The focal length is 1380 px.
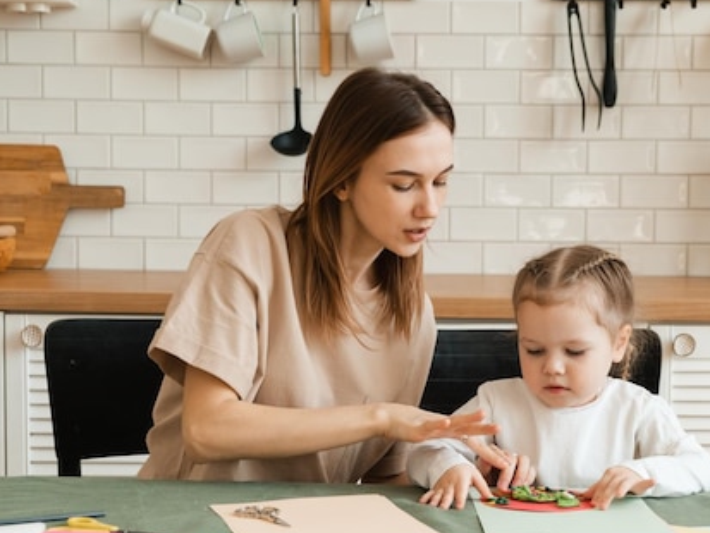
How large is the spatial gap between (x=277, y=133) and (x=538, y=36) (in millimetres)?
775

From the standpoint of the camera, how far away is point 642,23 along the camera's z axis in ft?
12.5

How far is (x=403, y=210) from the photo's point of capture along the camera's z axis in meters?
2.08

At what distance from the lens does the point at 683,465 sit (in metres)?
1.84

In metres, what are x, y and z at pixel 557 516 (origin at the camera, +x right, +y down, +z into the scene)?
(0.25, 0.31, 1.67)

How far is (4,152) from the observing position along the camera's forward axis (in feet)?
12.7

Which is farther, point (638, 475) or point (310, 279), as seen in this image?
point (310, 279)

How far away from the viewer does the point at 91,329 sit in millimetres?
2305

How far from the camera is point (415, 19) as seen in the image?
383cm

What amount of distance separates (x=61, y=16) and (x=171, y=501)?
95.9 inches

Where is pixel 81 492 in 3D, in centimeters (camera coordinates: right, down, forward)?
(-35, 29, 180)

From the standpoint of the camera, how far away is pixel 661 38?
381cm

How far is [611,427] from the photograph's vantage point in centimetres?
205

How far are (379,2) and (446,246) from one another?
2.30 ft

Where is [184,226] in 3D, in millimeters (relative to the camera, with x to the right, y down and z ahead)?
(-475, -113, 3887)

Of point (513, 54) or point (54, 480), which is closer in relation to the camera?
point (54, 480)

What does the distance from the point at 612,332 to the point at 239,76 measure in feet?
6.59

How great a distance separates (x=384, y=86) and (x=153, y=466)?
2.34 feet

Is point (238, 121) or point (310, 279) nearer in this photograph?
point (310, 279)

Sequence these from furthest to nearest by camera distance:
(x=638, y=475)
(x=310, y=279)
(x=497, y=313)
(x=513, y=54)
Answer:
(x=513, y=54) → (x=497, y=313) → (x=310, y=279) → (x=638, y=475)

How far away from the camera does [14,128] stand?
390 cm

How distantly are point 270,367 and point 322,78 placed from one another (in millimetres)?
1830

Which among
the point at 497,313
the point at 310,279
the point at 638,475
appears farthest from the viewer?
the point at 497,313
